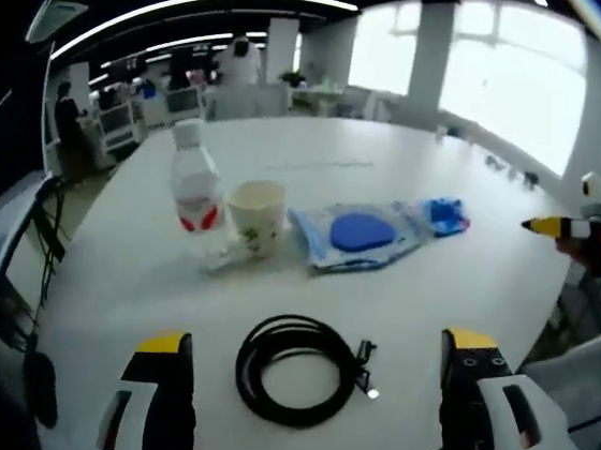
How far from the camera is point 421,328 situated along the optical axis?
216 millimetres

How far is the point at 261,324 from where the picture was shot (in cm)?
19.6

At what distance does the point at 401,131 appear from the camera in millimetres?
1058

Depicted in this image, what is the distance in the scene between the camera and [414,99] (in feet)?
7.910

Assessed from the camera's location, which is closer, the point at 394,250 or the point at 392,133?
the point at 394,250

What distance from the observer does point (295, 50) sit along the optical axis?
4.163 metres

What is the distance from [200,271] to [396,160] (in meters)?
0.632

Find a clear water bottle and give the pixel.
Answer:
(195,192)

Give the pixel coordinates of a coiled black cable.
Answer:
(298,370)

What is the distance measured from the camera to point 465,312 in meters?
0.230

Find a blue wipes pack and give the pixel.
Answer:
(444,214)

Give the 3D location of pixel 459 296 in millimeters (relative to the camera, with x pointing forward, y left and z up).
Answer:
(253, -225, -98)

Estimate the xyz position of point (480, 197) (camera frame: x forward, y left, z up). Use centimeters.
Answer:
(53.0, -54.2, 9.3)

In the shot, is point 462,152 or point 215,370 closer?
point 215,370

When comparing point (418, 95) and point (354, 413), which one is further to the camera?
point (418, 95)

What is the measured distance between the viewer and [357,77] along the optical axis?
339.7 cm

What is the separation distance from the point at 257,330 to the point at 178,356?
0.414 feet

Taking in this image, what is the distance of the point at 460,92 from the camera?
5.831 ft

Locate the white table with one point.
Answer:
(448,263)

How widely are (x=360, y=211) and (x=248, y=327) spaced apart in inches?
10.04

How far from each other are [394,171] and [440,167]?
260 mm

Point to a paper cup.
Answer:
(258, 214)
